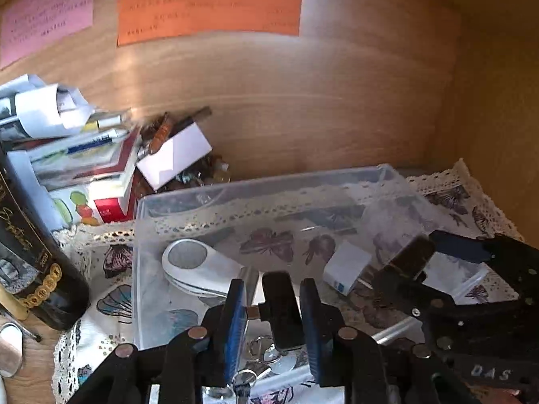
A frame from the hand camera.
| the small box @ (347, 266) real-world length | 0.041 m |
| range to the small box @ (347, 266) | 0.197 m |
